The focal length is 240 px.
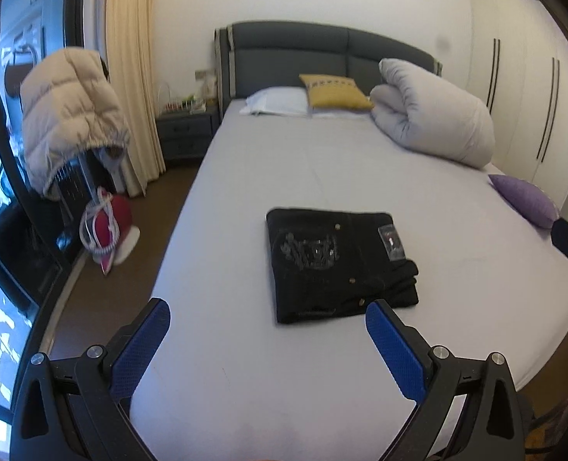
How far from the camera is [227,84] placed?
1647 mm

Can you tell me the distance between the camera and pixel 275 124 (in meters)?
1.116

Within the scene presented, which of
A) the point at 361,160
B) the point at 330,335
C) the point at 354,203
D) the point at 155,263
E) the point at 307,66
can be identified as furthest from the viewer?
the point at 307,66

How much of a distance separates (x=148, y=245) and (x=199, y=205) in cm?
91.7

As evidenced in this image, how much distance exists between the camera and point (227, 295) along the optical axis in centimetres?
38.4

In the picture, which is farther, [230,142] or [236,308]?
[230,142]

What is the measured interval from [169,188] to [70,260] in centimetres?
93.5

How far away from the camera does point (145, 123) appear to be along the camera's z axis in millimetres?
1393

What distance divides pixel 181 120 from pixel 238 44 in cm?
78.1

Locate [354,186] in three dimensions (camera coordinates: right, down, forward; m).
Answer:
(0.207, -0.129, 0.681)

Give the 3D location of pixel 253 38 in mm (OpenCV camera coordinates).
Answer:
(-213, -1522, 1432)

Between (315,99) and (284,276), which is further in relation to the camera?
(315,99)

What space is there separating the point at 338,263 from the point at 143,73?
186.7 centimetres

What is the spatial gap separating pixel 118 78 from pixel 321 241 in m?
1.602

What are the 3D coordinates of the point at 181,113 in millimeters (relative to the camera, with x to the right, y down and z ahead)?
(-790, -922, 1597)

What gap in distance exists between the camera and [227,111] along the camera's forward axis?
53.78 inches

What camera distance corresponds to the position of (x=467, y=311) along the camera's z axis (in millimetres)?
358

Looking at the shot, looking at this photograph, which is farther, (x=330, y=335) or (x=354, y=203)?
(x=354, y=203)

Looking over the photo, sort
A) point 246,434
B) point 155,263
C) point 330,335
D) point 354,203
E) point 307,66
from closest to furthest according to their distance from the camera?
point 246,434 → point 330,335 → point 354,203 → point 155,263 → point 307,66

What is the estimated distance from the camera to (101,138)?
2.464 feet

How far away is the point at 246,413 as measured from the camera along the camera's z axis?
0.242 meters

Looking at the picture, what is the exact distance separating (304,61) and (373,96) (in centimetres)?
64.1

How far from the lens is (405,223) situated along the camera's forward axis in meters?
0.557
